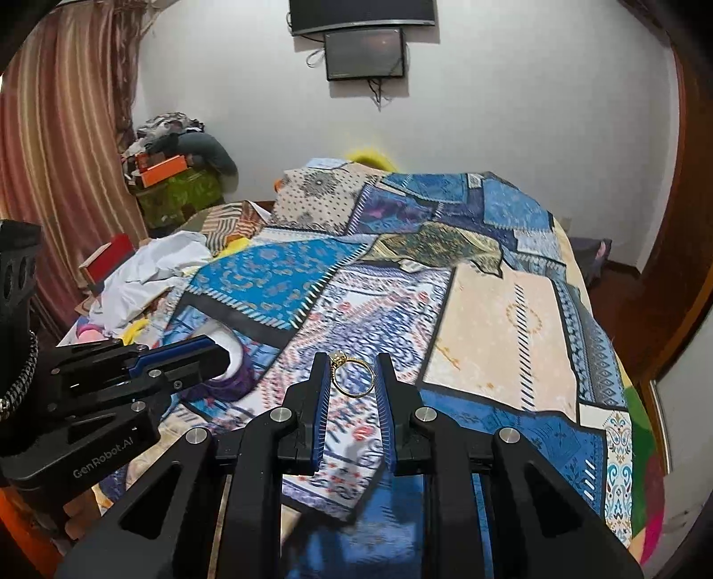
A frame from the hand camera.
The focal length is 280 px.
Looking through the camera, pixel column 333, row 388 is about 22.0 centimeters away.
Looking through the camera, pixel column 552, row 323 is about 27.7 centimeters away.
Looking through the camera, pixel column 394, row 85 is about 107.9 centimeters away.
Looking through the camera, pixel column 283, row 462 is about 6.4 centimeters away.
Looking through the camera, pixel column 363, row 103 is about 118.7 centimeters away.
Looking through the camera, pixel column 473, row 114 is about 107.1 centimeters away.
